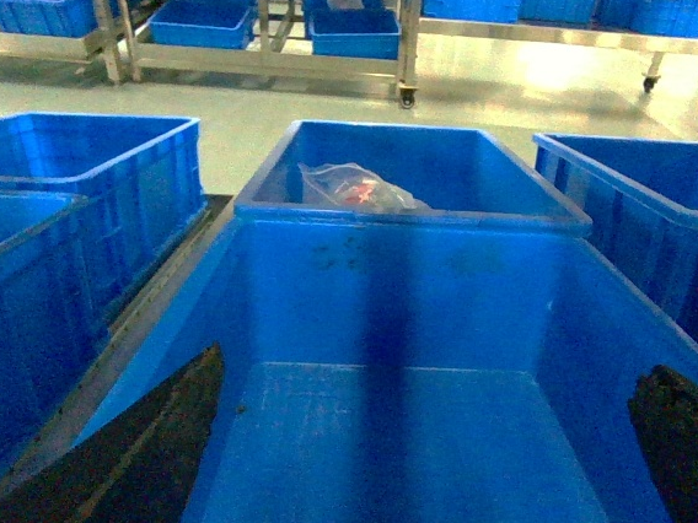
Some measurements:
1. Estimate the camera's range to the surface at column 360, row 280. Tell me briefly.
46.7 cm, roughly.
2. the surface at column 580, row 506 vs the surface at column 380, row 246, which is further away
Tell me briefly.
My answer is the surface at column 380, row 246.
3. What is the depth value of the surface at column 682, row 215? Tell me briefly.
47.6 cm.
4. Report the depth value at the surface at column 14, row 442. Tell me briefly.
Close to 39.7 cm.
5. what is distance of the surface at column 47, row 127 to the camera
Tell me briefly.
I'd estimate 90.2 cm.
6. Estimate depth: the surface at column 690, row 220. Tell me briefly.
47.1 cm, roughly.
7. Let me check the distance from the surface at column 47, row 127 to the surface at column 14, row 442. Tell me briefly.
69.4 cm or so.
